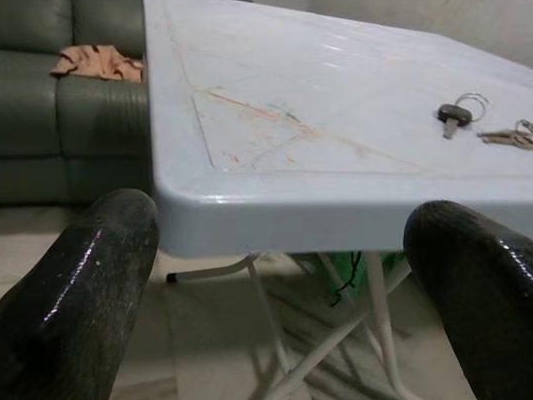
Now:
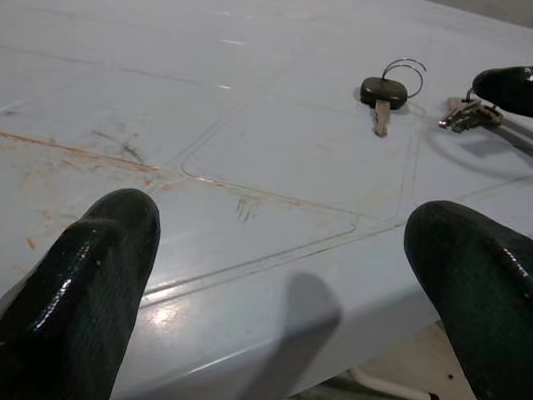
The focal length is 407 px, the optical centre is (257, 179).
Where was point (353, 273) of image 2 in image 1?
[419, 189]
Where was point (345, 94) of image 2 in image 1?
[425, 112]
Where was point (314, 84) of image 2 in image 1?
[404, 104]
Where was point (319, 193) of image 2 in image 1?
[402, 156]
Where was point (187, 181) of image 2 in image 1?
[325, 136]
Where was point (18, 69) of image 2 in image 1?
[214, 65]
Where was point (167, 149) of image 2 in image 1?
[312, 120]
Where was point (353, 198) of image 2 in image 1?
[423, 163]
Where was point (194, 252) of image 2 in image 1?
[333, 163]
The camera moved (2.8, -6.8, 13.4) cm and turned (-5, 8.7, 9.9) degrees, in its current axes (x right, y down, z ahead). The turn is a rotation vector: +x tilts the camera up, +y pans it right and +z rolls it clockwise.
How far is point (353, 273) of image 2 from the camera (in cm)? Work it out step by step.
Same point in image 1: (419, 189)
Lens distortion: small
Corrected for the turn = (419, 189) rotated by (5, -8.7, -9.9) degrees = (348, 132)
Disparity in y = 132 - 273 = -141 px
Pixels from centre = 132 - 179 = -47 px
Depth = (focal length * move down - pixels from centre * move ahead) / disparity = (407 * (-6.8) - (-47) * 13.4) / (-141) = (-2767.6 - (-629.8)) / (-141) = -2137.8 / (-141) = 15.2 cm
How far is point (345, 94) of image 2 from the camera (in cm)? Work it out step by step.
Same point in image 1: (425, 112)
Lens distortion: small
Corrected for the turn = (425, 112) rotated by (5, -8.7, -9.9) degrees = (343, 57)
Disparity in y = 57 - 94 = -37 px
Pixels from centre = 57 - 179 = -122 px
Depth = (focal length * move down - pixels from centre * move ahead) / disparity = (407 * (-6.8) - (-122) * 13.4) / (-37) = (-2767.6 - (-1634.8)) / (-37) = -1132.8 / (-37) = 30.6 cm
